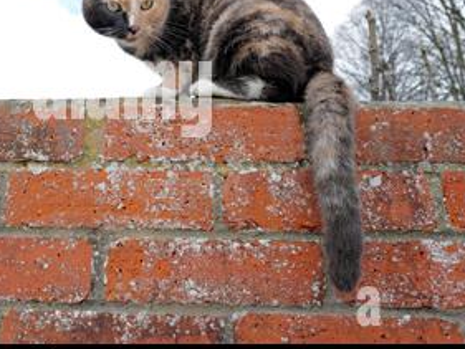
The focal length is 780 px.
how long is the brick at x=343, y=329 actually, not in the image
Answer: 21.5 centimetres.
